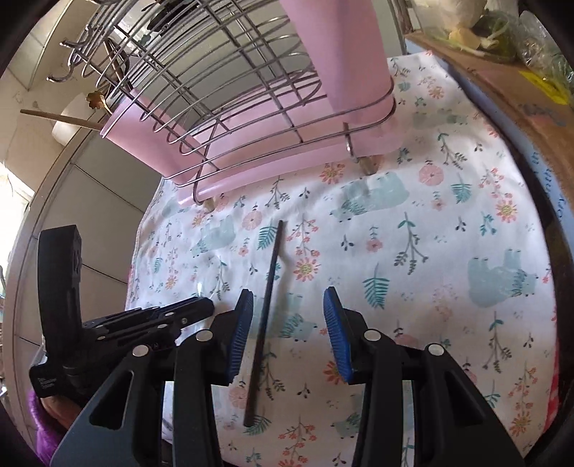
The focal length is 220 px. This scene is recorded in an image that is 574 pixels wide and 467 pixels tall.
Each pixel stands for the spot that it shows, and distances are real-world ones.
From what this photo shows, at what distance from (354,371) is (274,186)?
18.6 centimetres

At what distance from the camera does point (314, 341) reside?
5.68 inches

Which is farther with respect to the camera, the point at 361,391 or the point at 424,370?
the point at 361,391

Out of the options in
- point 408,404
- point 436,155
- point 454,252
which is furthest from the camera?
point 436,155

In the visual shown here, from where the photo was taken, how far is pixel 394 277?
13.9 cm

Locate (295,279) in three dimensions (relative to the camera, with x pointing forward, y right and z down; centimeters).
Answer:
(17.3, 0.5, 3.3)

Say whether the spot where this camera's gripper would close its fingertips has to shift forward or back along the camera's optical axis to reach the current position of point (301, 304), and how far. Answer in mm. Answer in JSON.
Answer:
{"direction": "forward", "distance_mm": 32}

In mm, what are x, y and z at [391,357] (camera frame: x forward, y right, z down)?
(64, 36, 42)

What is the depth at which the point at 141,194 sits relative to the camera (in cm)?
91.1

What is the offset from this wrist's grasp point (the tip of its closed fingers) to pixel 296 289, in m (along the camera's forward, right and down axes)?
(0.040, 0.005, 0.004)

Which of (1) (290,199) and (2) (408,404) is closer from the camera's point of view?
(2) (408,404)

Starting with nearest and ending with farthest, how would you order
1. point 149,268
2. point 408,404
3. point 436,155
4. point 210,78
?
point 408,404, point 436,155, point 149,268, point 210,78

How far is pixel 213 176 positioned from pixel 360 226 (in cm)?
15.9

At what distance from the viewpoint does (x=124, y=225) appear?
791 millimetres

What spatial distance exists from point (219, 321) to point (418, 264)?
0.428 feet

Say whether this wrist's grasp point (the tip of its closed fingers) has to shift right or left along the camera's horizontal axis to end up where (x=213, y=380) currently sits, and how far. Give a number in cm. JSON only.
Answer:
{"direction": "left", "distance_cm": 2.8}

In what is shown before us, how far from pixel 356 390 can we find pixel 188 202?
0.831 feet

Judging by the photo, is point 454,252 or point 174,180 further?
point 174,180

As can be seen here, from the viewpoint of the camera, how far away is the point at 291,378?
0.137m

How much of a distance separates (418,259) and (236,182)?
17.5cm

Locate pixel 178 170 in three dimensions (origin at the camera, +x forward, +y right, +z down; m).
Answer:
(0.223, -0.125, -0.076)

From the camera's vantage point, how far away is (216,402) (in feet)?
0.487

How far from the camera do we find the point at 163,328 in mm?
109

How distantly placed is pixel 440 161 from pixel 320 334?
173 millimetres

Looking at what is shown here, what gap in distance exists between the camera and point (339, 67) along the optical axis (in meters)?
0.110

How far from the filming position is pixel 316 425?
112 mm

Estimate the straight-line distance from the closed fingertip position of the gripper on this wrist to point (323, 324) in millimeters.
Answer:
40
